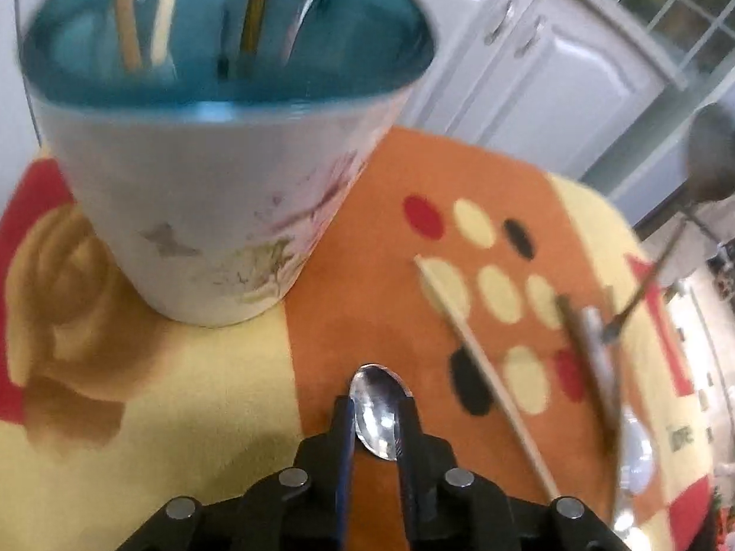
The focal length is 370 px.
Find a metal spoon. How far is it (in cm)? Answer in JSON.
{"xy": [377, 409], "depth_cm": 15.2}
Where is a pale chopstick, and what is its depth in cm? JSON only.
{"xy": [489, 375], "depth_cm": 18.2}
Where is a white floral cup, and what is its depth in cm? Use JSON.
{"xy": [211, 220], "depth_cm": 7.8}
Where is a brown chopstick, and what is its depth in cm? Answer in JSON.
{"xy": [584, 350], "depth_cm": 21.5}
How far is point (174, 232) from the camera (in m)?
0.08
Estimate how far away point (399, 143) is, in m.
0.26
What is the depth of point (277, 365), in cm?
15.2
